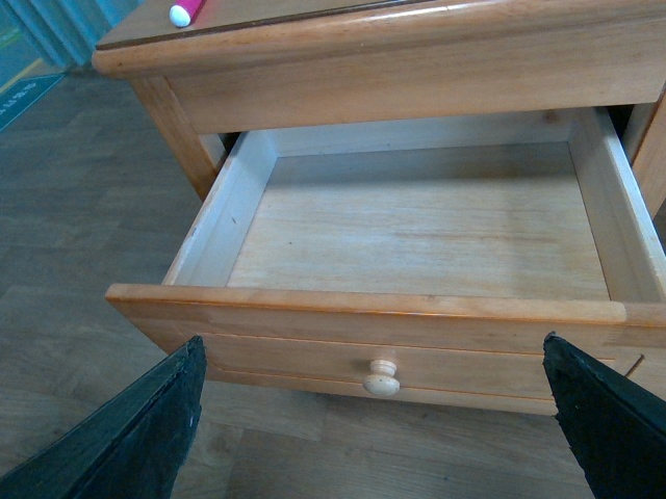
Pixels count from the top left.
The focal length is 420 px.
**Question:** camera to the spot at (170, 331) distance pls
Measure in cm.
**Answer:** It's roughly 30.7 cm from the lens.

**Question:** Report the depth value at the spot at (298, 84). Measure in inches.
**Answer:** It's 12.8 in away.

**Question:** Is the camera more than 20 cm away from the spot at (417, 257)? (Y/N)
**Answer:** Y

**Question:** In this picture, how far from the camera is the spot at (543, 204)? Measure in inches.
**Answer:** It's 15.3 in away.

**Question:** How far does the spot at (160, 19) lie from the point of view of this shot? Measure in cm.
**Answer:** That's 34.0 cm.

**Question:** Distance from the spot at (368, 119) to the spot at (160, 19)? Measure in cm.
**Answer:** About 19.1 cm, straight-line.

